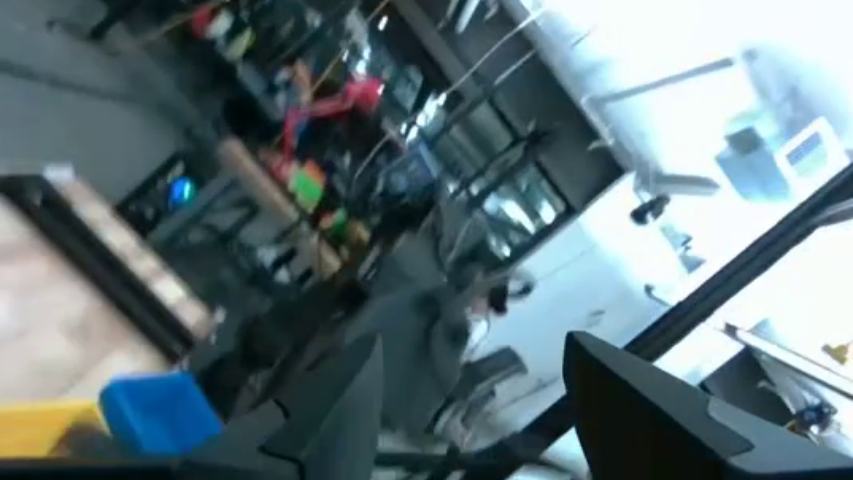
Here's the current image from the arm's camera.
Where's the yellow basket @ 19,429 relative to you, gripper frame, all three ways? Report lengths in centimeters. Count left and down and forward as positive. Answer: (31.7, 19.0, 22.1)
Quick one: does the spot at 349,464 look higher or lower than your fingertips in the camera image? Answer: lower
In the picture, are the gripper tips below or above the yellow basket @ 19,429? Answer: above
